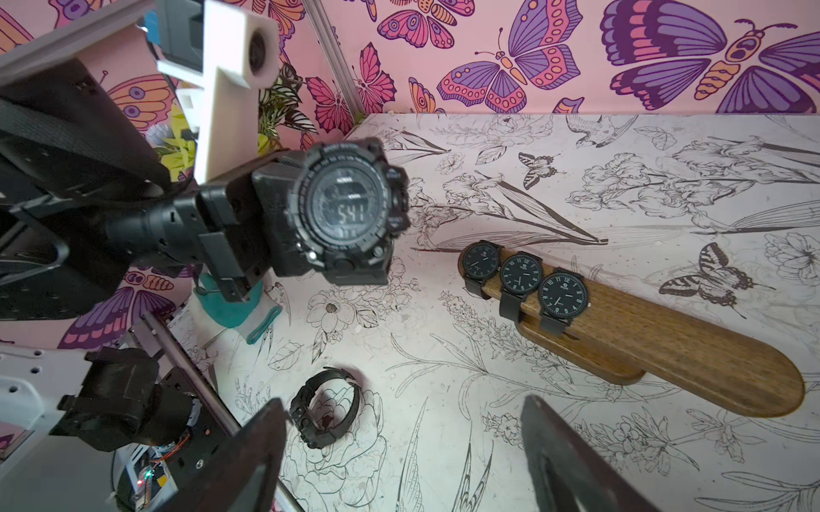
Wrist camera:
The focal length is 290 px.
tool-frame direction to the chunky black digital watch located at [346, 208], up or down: Up
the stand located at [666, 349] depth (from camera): 22.1 centimetres
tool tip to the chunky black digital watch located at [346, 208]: 7.3 centimetres
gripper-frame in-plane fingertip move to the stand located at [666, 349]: Right by 20.1 centimetres and down by 7.4 centimetres
